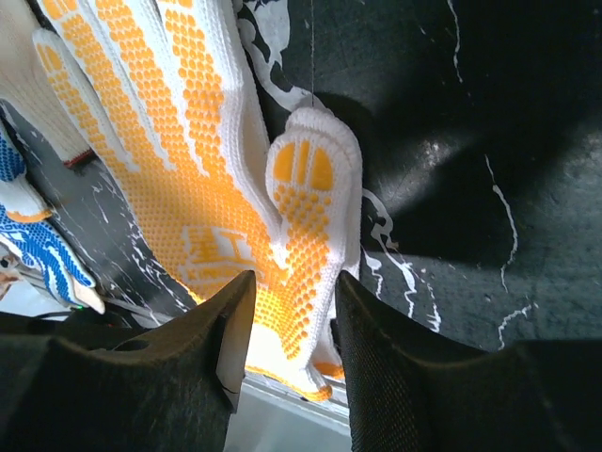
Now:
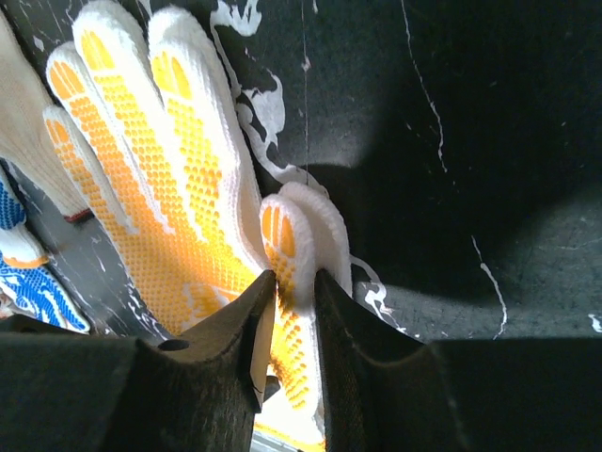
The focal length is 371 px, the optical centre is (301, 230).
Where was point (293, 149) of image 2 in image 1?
[299, 68]
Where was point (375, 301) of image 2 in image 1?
[381, 235]
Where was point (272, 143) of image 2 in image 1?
[276, 63]
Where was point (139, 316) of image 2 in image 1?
[144, 269]
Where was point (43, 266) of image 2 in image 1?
[46, 220]
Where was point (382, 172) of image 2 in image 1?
[392, 88]
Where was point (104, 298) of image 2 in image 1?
[108, 252]
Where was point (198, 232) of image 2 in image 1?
[198, 164]
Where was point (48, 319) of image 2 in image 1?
[54, 276]
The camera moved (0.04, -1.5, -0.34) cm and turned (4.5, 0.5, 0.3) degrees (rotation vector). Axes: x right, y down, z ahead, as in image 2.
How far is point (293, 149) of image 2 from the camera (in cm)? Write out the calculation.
In image 1: (299, 68)
Lens distortion: small
Without the rotation = (299, 68) rotated by (-4.5, -0.5, -0.3) degrees = (295, 102)
Disparity in y = 102 − 149 = -47 px
Pixels from centre = 102 − 230 = -128 px
Depth = (focal length × move down − pixels from centre × move ahead) ÷ disparity = (371 × (-1.5) − (-128) × (-0.34)) ÷ (-47) = (-556.5 − 43.52) ÷ (-47) = -600.02 ÷ (-47) = 12.8 cm
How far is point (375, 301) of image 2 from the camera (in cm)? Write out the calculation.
In image 1: (381, 235)
Lens distortion: small
Without the rotation = (381, 235) rotated by (-4.5, -0.5, -0.3) degrees = (378, 264)
Disparity in y = 264 − 301 = -37 px
Pixels from centre = 264 − 230 = 34 px
Depth = (focal length × move down − pixels from centre × move ahead) ÷ disparity = (371 × (-1.5) − 34 × (-0.34)) ÷ (-37) = (-556.5 − (-11.56)) ÷ (-37) = -544.94 ÷ (-37) = 14.7 cm
